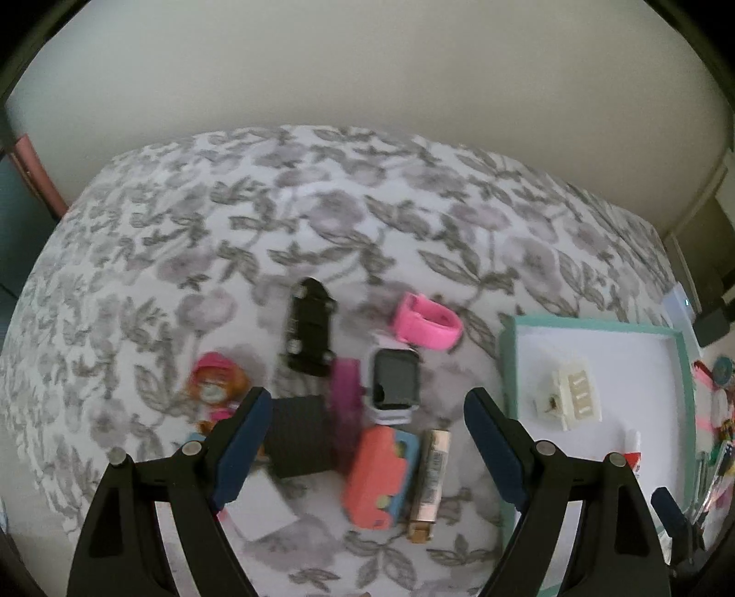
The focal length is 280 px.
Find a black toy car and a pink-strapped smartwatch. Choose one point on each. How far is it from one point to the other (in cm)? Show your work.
Black toy car: pixel (310, 332), depth: about 19.4 cm
Pink-strapped smartwatch: pixel (394, 383), depth: about 16.3 cm
Gap across the image: about 6.3 cm
Depth gap = 19.4 - 16.3 = 3.1 cm
Straight-line distance = sqrt(gap across the image^2 + depth gap^2) = sqrt(6.3^2 + 3.1^2) = 7.0 cm
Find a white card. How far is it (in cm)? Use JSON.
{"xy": [261, 510], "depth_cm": 14.1}
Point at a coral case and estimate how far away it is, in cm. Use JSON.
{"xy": [378, 473], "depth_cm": 15.4}
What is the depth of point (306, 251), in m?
0.256
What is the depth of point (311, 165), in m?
0.319
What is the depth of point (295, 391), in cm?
20.2
